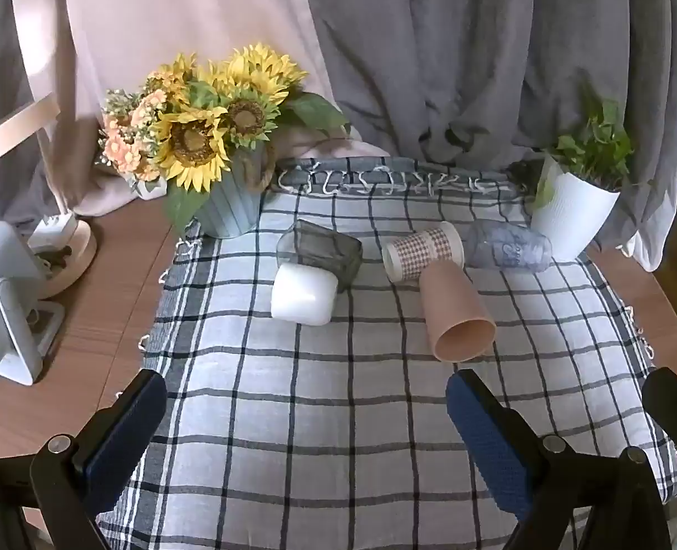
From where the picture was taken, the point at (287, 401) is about 330mm away.
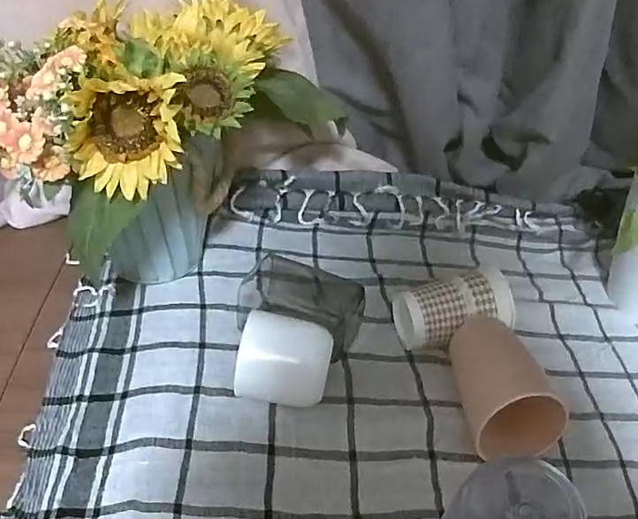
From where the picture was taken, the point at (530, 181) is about 630mm away.
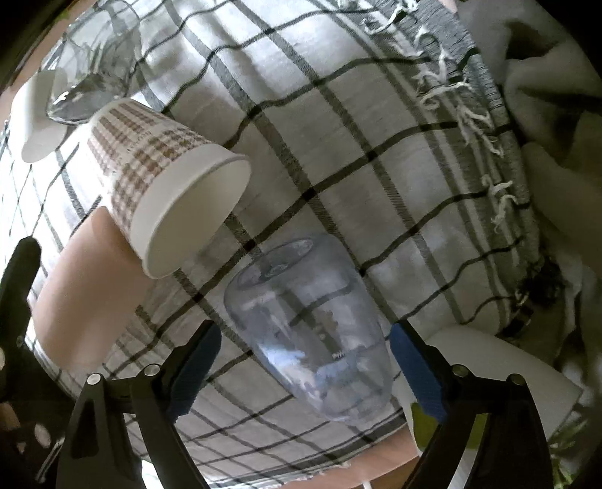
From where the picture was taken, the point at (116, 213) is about 75mm away.
